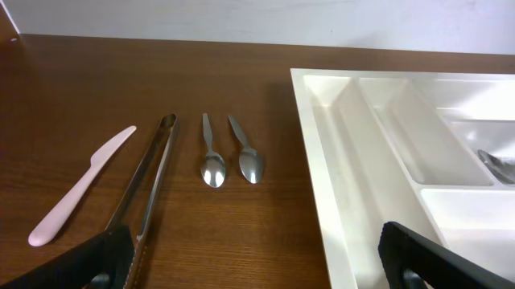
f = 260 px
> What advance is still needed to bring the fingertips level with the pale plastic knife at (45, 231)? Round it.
About 4 inches.
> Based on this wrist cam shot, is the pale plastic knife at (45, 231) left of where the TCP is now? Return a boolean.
true
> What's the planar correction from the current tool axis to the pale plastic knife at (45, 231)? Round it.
Left: 8 inches, down: 4 inches.
